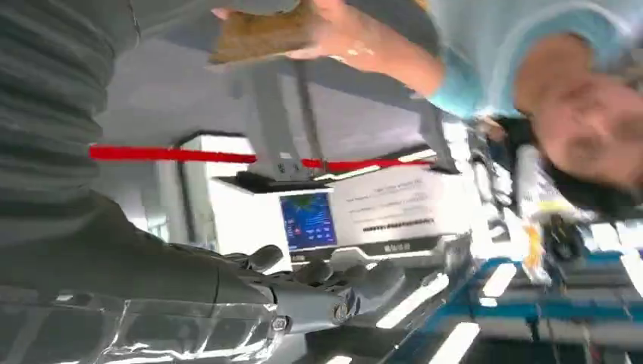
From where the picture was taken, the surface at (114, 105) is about 236.7 centimetres away.
